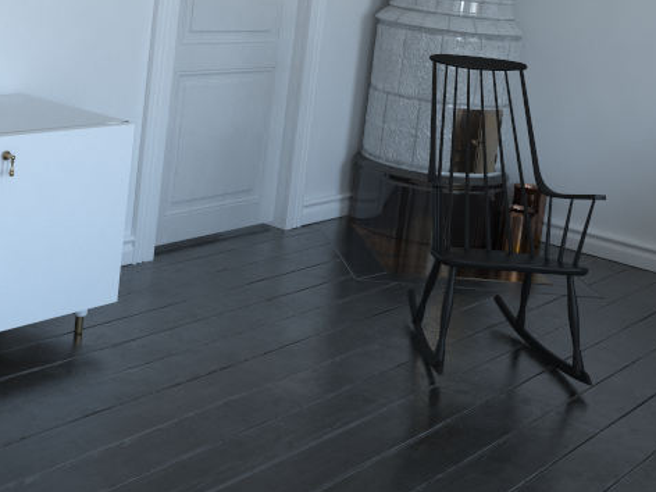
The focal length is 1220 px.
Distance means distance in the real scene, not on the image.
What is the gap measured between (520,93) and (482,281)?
1250 millimetres

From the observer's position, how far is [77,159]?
3816 mm

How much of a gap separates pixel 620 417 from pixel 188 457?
1494 mm

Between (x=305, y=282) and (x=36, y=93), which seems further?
(x=305, y=282)

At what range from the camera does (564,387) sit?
4.30m

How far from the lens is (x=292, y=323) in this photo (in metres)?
4.56

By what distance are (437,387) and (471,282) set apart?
1307 millimetres

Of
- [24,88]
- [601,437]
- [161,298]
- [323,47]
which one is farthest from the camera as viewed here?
[323,47]

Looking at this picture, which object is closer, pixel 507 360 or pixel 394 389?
pixel 394 389

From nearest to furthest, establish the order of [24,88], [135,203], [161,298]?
1. [24,88]
2. [161,298]
3. [135,203]

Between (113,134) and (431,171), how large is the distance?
4.06ft

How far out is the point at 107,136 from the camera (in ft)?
12.8

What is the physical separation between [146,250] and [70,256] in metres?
1.13

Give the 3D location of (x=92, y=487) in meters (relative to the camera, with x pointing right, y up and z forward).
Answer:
(-0.59, -0.60, 3.14)

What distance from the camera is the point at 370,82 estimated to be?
6191 millimetres

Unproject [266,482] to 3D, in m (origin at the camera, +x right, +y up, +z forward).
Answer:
(-0.16, -0.61, 3.30)

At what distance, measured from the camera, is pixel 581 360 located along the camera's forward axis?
4295 millimetres

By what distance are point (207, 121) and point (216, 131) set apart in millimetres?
81

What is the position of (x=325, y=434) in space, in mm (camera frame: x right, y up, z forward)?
(-10, -535, 3650)

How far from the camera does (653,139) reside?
19.3 feet

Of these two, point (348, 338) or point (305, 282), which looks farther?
point (305, 282)

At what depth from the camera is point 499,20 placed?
228 inches

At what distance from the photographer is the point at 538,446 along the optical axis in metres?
3.78
